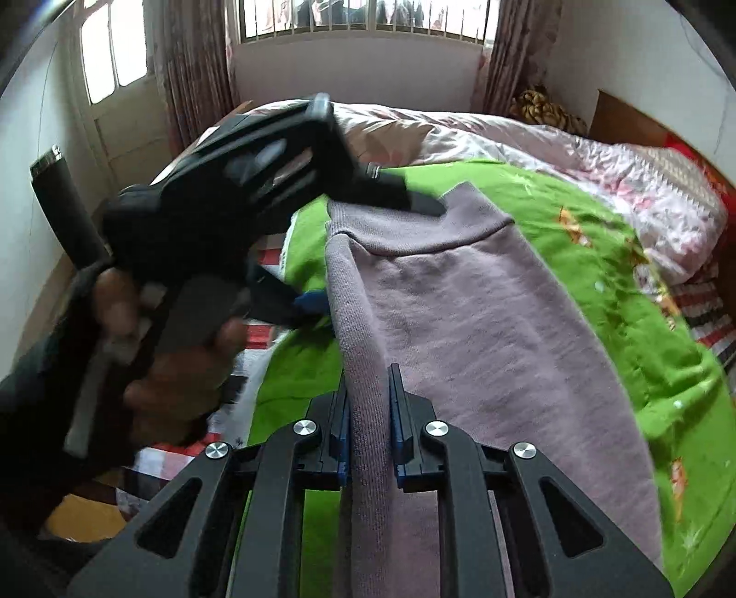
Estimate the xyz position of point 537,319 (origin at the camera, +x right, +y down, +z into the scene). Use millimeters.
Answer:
(110, 10, 163)

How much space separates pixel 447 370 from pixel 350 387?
0.240 feet

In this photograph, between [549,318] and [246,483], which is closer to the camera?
[246,483]

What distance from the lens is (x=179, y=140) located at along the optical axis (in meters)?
1.251

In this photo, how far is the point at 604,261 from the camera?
217mm

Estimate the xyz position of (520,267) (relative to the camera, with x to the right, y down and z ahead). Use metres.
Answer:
(0.106, -0.026, 0.180)

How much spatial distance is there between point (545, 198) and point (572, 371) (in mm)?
228

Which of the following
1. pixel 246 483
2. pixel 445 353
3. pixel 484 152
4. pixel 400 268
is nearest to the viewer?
pixel 246 483

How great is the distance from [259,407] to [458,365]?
4.98 inches

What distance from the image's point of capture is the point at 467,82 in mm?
1264

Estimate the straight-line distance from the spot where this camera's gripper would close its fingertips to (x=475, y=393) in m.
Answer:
0.060

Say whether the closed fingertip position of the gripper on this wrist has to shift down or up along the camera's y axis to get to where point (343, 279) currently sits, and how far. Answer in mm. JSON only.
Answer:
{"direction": "up", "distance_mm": 48}

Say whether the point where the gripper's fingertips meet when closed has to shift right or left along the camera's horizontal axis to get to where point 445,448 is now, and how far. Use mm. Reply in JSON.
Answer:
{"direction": "right", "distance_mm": 19}

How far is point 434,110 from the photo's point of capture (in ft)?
4.617

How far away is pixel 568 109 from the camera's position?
1.188 m

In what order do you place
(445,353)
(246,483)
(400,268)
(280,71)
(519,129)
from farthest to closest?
1. (280,71)
2. (519,129)
3. (400,268)
4. (445,353)
5. (246,483)

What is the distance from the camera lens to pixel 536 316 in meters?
0.164

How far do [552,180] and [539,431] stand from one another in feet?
1.188

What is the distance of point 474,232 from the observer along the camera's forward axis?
0.195 m

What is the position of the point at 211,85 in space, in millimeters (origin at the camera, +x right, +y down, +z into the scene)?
(-902, -1236, 1047)

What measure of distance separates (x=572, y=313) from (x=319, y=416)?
0.566 ft

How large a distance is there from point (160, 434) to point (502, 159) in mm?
664

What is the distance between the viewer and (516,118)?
4.041ft

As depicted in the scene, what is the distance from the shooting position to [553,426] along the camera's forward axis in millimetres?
127

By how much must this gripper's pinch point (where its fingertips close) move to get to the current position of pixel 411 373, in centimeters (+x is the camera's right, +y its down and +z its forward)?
(2.1, 0.2, 2.5)

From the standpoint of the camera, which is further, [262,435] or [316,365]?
[316,365]

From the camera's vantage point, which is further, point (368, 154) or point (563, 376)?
point (368, 154)
